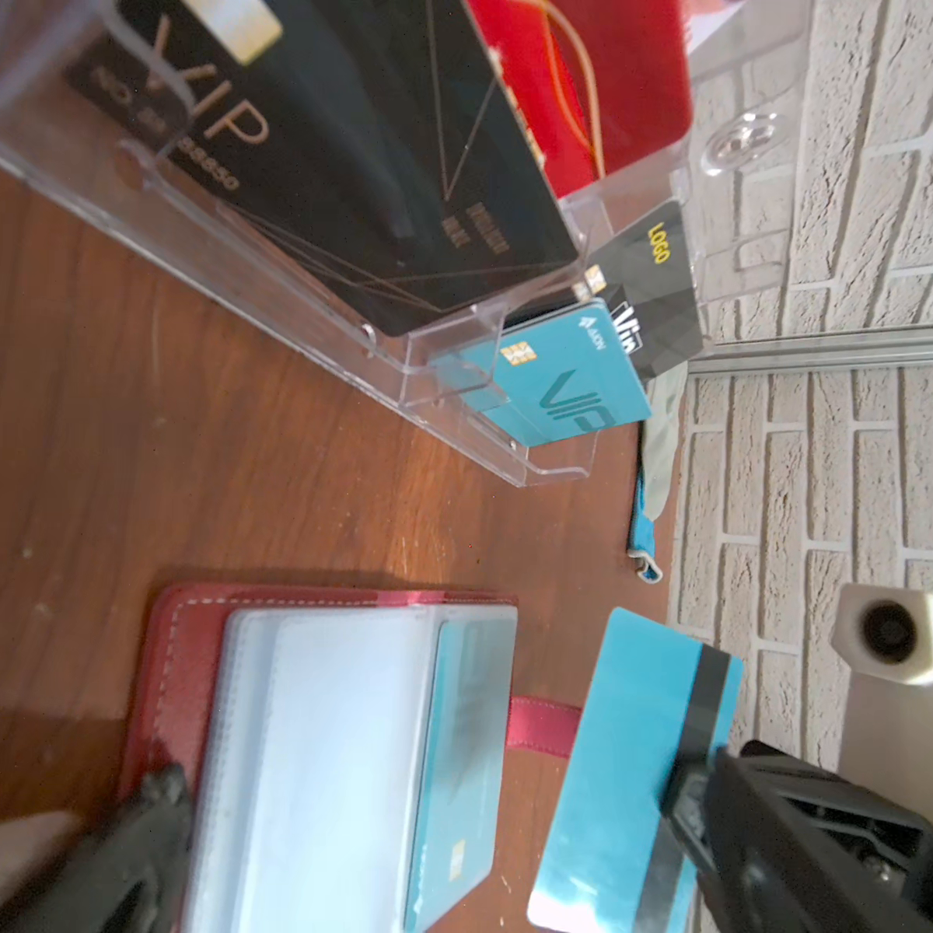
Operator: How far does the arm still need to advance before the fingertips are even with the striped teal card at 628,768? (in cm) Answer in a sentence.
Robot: Looking down the gripper's axis, the fingertips are behind the striped teal card at 628,768 by 4.7 centimeters.
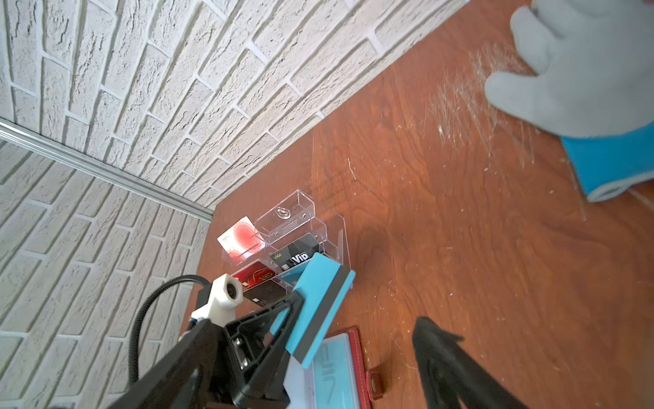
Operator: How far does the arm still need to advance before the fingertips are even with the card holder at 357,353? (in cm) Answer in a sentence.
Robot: Looking down the gripper's axis, the fingertips are behind the card holder at 357,353 by 9.6 centimeters.
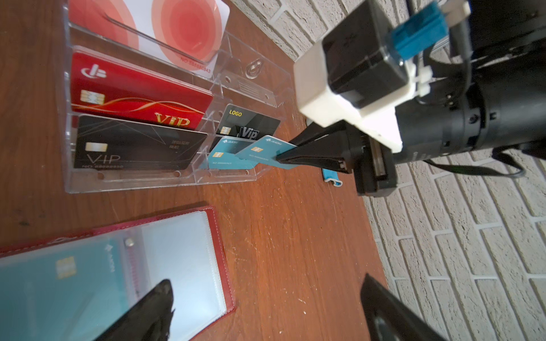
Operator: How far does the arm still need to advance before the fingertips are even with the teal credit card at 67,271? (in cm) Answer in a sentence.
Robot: Looking down the gripper's axis, the fingertips are behind the teal credit card at 67,271 by 2.4 centimeters.
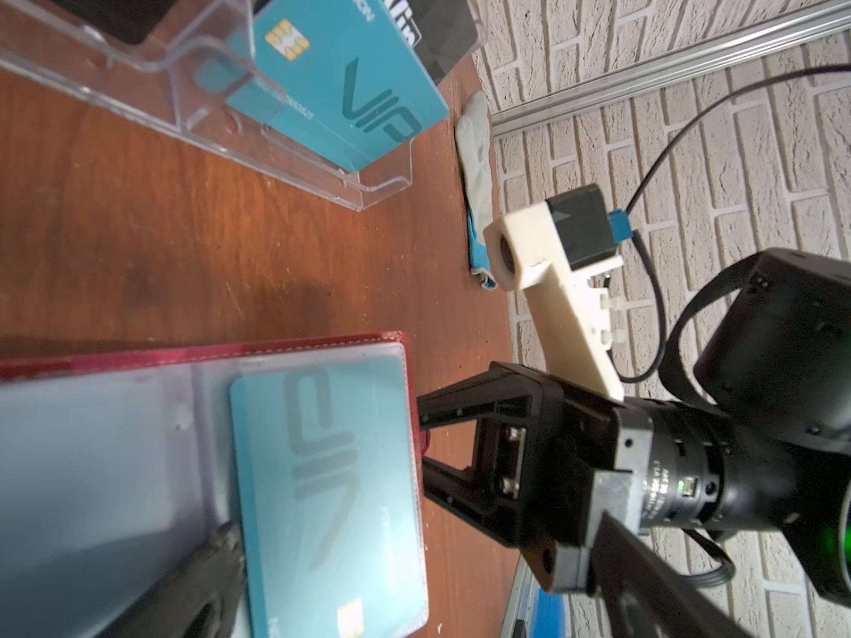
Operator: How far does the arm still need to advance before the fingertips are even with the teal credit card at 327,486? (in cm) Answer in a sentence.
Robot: Looking down the gripper's axis, the fingertips are behind the teal credit card at 327,486 by 1.4 centimeters.
